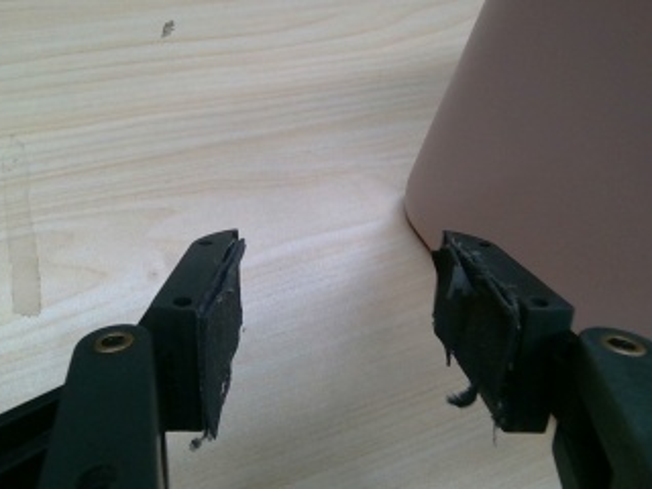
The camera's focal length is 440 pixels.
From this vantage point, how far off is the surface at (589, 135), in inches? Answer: 4.4 inches
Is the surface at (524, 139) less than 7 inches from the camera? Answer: yes
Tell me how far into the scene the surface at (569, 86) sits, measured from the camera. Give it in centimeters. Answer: 11.2 centimeters
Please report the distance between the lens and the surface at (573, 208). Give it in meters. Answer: 0.125 meters
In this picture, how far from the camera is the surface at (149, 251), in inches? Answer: 6.7 inches
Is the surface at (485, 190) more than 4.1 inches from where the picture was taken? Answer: yes
